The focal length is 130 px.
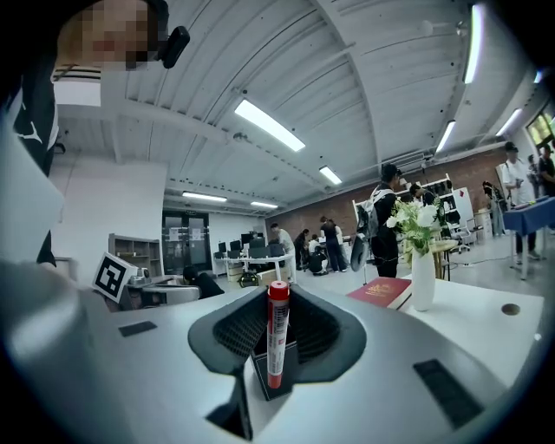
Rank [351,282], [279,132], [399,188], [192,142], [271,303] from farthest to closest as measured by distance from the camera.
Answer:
1. [399,188]
2. [351,282]
3. [192,142]
4. [279,132]
5. [271,303]

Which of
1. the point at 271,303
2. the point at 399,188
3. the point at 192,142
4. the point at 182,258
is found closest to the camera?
the point at 271,303

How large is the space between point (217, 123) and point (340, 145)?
2443 millimetres

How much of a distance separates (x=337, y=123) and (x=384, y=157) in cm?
210.9

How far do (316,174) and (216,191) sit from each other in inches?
119.74

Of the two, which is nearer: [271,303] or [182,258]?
[271,303]

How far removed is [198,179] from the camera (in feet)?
9.849

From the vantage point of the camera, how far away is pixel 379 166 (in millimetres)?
3137

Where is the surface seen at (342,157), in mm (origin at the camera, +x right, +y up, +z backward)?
(1621, 1604, -2913)

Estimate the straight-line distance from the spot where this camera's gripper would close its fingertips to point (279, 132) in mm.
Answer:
1938

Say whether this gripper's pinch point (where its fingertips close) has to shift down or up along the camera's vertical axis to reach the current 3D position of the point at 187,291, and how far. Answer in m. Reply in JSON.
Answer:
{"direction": "down", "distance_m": 0.073}

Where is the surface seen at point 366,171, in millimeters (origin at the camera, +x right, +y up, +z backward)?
(2802, 1590, -3575)

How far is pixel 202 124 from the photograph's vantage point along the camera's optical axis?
1494 mm

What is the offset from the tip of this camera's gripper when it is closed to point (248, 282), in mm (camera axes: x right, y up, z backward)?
(-650, -1287, -2568)

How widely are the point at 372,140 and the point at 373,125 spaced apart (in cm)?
79.3

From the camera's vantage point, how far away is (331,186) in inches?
180.58

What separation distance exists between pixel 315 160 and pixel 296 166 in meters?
0.503

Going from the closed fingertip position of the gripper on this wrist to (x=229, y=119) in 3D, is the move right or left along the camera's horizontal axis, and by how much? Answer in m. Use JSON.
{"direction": "left", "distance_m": 0.727}

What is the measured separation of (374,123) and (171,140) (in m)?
3.437

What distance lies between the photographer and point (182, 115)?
126.3cm

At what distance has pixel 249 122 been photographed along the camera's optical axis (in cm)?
173.8

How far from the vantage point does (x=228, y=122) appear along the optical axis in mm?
1659

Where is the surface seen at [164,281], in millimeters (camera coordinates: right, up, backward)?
(-1550, -821, -1350)

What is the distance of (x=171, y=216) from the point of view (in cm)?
396.7

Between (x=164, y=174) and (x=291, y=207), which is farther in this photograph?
(x=291, y=207)

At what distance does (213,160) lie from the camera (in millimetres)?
2461

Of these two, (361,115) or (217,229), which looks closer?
(361,115)
